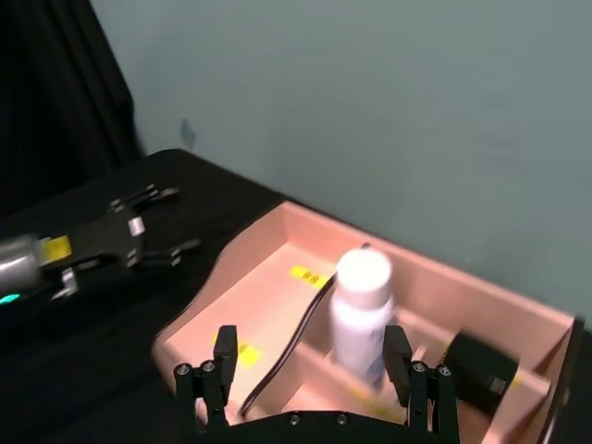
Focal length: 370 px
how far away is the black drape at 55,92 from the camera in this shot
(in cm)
83.9 centimeters, roughly.
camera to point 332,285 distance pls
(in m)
It's about 0.303 meters away.
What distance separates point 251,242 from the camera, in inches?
Roughly 14.8 inches.
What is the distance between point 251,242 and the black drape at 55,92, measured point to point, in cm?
They're about 76.1 centimeters apart.
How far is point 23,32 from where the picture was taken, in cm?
77.6 centimeters from the camera.
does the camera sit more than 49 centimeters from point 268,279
No.
